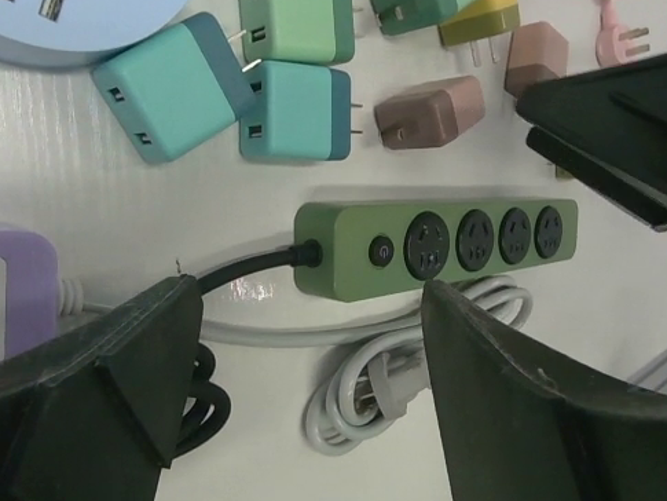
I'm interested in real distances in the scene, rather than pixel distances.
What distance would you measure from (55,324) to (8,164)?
0.190ft

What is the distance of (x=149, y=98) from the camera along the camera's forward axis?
182 millimetres

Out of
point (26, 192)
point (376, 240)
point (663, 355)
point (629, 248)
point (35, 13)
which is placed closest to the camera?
point (35, 13)

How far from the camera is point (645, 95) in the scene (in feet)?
0.666

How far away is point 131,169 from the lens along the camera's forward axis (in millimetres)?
206

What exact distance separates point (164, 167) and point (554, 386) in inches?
7.02

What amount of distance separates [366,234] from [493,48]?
0.188m

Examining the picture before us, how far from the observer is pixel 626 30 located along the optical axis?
455 mm

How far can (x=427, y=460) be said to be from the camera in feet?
1.167

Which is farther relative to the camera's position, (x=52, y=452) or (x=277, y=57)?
(x=277, y=57)

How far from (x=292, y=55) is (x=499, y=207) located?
172 mm

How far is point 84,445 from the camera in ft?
0.265

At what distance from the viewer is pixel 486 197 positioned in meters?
0.371

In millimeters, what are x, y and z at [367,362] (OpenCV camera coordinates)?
(17, 57, 276)

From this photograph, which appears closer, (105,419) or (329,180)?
(105,419)

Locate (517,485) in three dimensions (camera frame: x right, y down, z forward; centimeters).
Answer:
(2.5, 3.2, 7.4)

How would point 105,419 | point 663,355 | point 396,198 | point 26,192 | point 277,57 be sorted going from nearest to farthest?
point 105,419, point 26,192, point 277,57, point 396,198, point 663,355

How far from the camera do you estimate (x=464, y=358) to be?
0.331ft

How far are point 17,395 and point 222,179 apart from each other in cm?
17.3

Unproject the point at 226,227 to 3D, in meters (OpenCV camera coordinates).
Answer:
(-0.047, -0.010, 0.237)

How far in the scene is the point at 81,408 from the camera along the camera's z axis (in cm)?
7.9

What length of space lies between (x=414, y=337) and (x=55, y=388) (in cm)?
24.3

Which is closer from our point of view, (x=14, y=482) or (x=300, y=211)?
(x=14, y=482)
